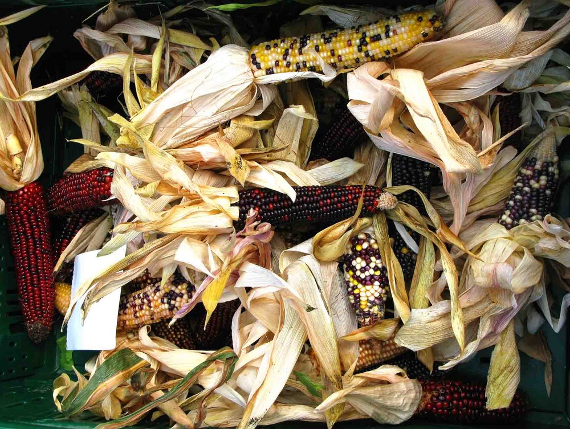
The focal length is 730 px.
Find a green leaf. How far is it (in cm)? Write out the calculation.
Location: (105, 380)
Opposite edges: (65, 413), (137, 355)
Apparent size = sqrt((137 - 65)**2 + (413 - 355)**2) = 92 px
True size ~ 7.9 cm
Depth = focal length * true size / apparent size = 730 * 7.9 / 92 = 62.7 cm
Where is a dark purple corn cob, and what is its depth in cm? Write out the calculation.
Location: (312, 203)
Opposite edges: (240, 208), (396, 200)
Apparent size = sqrt((396 - 240)**2 + (208 - 200)**2) = 156 px
True size ~ 13.5 cm
Depth = focal length * true size / apparent size = 730 * 13.5 / 156 = 63.2 cm
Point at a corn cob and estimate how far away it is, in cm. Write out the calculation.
Location: (345, 45)
Opposite edges: (251, 64), (439, 26)
Apparent size = sqrt((439 - 251)**2 + (64 - 26)**2) = 192 px
True size ~ 16.1 cm
Depth = focal length * true size / apparent size = 730 * 16.1 / 192 = 61.2 cm
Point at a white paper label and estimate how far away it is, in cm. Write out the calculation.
Location: (98, 311)
Opposite edges: (91, 349), (98, 250)
Apparent size = sqrt((98 - 91)**2 + (349 - 250)**2) = 99 px
True size ~ 9.5 cm
Depth = focal length * true size / apparent size = 730 * 9.5 / 99 = 70.1 cm
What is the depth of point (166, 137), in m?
0.648
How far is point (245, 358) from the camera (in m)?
0.635
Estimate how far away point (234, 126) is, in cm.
65.1
